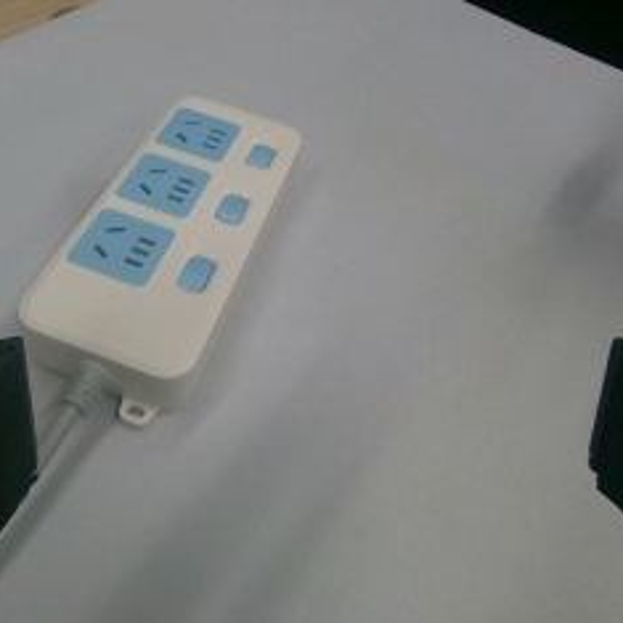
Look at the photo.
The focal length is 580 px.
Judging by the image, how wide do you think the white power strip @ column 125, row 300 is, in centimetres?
About 7 centimetres, judging by the image.
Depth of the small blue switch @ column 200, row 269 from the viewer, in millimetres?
239 millimetres.
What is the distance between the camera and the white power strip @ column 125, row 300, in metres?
0.22 metres, roughly.
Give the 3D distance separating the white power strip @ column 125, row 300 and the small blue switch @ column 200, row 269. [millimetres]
That's roughly 34 millimetres.
